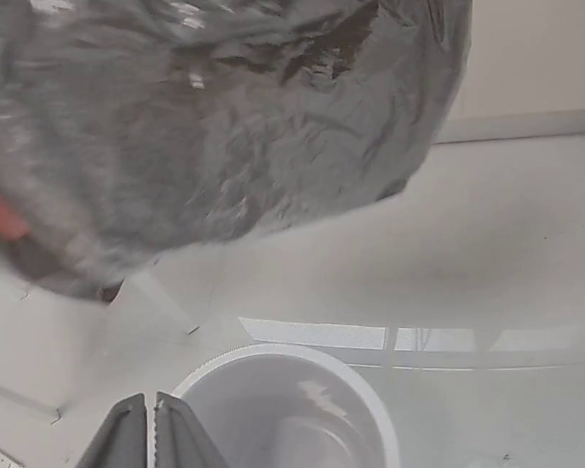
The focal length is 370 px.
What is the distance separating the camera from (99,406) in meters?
0.58

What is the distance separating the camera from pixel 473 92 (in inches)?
24.71

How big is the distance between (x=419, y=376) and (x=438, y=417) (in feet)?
0.21

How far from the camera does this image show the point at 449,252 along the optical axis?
65.9cm

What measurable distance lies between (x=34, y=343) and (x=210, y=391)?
592mm

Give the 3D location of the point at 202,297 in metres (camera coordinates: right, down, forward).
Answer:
(-0.166, 0.123, 0.698)

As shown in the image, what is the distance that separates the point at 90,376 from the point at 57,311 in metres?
0.21

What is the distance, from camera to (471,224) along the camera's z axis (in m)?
0.68

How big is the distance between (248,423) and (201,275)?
1.138ft

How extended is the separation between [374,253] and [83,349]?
0.59m

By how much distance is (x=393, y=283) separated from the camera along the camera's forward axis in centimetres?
64.7

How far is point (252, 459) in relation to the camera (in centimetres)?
48.2

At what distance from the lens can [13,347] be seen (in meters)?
0.68

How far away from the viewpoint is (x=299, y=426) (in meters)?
0.52

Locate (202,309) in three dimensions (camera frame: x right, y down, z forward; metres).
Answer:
(-0.161, 0.143, 0.680)

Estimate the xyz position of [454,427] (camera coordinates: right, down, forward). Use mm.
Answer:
(237, 259, 502)

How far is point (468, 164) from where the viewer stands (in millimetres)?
756

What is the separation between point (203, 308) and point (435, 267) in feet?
1.34
